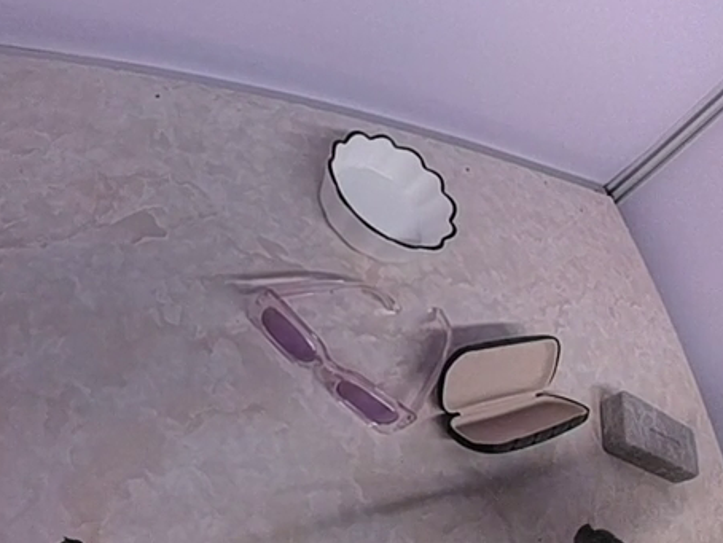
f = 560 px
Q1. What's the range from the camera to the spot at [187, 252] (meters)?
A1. Looks like 0.424 m.

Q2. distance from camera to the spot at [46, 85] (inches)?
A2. Maybe 17.3 in.

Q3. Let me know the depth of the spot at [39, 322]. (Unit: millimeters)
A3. Looks like 332 mm.

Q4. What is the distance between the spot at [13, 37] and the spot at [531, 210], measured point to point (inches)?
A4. Just about 25.8 in.

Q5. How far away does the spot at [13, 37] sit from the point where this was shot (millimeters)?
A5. Close to 452 mm.

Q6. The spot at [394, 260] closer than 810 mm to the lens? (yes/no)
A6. Yes

